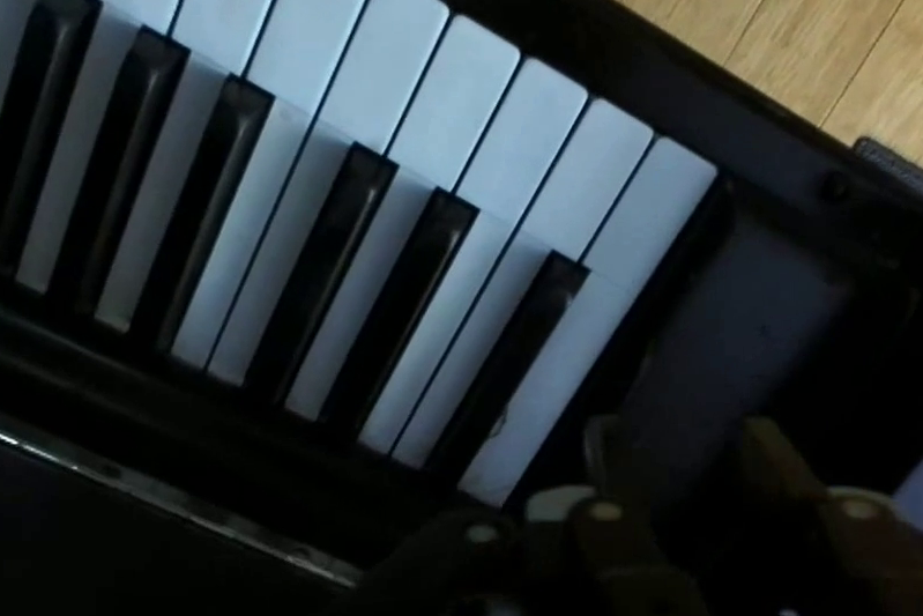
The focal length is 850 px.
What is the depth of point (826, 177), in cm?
28.6
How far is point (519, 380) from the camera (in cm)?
29.6
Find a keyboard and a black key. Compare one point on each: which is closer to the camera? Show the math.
Keyboard: pixel (303, 223), depth ≈ 27.7 cm
Black key: pixel (154, 64), depth ≈ 25.0 cm
Comparison: 25.0 < 27.7
Closer: black key
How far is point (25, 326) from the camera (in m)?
0.27
